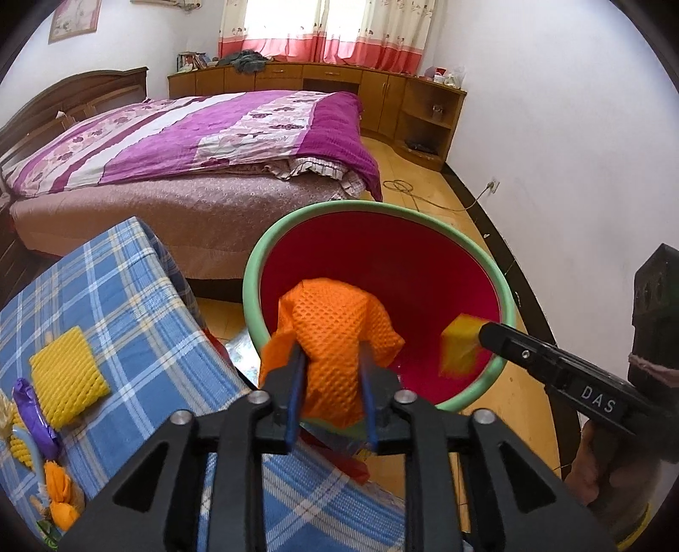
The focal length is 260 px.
Which is farther out, the spot at 318,266 or the bed seen at 191,140?
Answer: The bed seen at 191,140, by depth.
Give a pixel on a blue plaid cloth, and its distance along the optical axis in mm.
Answer: 127,306, 196 mm
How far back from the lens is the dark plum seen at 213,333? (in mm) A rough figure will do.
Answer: I don't see the dark plum anywhere in the frame.
